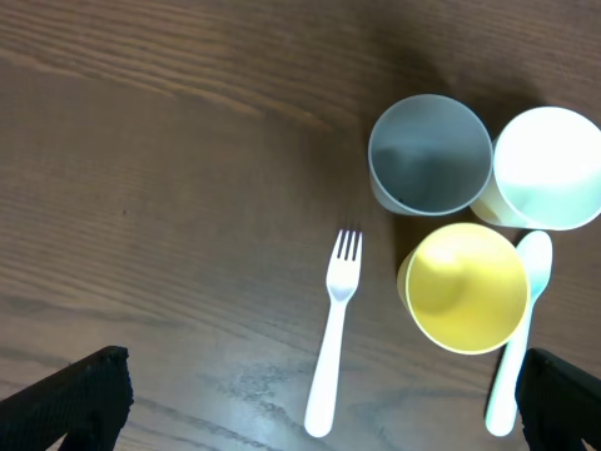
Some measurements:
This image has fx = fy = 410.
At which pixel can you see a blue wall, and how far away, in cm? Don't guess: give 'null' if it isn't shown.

null

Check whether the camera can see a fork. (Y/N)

Y.

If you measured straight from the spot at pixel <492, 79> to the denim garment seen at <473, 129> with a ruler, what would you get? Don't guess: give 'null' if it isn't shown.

null

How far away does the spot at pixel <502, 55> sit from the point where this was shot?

Around 33.7 centimetres.

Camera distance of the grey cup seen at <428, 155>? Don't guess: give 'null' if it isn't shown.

It's roughly 31.7 centimetres from the lens.

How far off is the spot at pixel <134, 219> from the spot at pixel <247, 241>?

Roughly 9.5 centimetres in a straight line.

